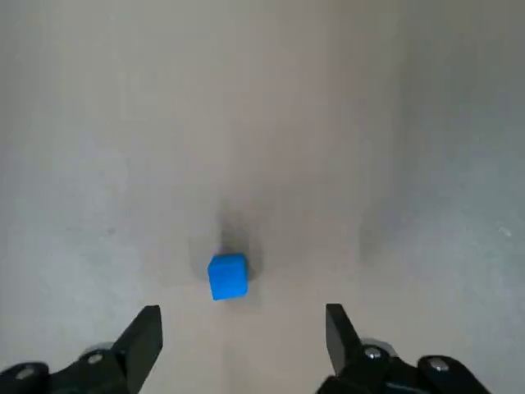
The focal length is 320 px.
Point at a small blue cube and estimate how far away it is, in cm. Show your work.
Location: (226, 268)
Edge pixels: (226, 255), (229, 297)
Apparent span = sqrt((229 - 226)^2 + (297 - 255)^2) = 42 px
Physical span: about 2.4 cm
Distance = focal length * physical span / apparent span = 320 * 2.4 / 42 = 18.3 cm
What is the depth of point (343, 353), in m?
0.108
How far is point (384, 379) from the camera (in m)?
0.087
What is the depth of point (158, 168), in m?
0.189
